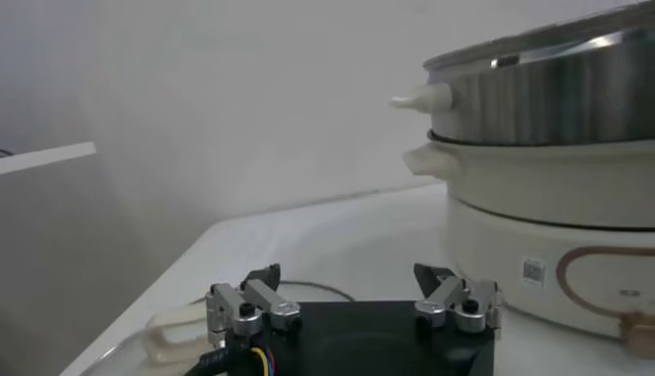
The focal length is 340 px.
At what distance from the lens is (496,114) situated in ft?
0.768

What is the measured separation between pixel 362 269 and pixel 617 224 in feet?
0.849

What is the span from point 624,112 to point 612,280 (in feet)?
0.336

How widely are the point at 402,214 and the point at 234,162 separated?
1.194 ft

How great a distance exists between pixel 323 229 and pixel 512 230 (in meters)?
0.349

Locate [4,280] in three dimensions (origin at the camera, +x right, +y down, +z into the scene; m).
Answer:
(-0.802, 0.215, 0.833)

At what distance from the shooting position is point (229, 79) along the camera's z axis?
65.7 centimetres

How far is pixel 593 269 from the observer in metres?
0.213

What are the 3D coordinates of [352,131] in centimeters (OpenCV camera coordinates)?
(4.9, -12.4, 67.2)

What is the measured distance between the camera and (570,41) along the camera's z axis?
0.625 feet

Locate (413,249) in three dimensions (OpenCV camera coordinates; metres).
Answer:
(0.111, 0.072, 0.434)

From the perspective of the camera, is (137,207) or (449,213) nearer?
(449,213)

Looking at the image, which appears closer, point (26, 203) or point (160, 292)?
point (160, 292)

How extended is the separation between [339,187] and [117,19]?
21.09 inches

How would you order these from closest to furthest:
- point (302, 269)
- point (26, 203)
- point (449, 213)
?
point (449, 213) → point (302, 269) → point (26, 203)

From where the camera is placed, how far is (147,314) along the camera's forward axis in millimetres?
414

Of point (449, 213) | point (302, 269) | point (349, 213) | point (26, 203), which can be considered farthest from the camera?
point (26, 203)

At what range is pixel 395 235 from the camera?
1.596 ft

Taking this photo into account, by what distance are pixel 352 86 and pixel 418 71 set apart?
125 mm

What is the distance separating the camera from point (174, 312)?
0.867ft

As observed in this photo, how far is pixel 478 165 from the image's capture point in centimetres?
26.1

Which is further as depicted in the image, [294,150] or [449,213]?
[294,150]

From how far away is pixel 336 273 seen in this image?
1.369 feet
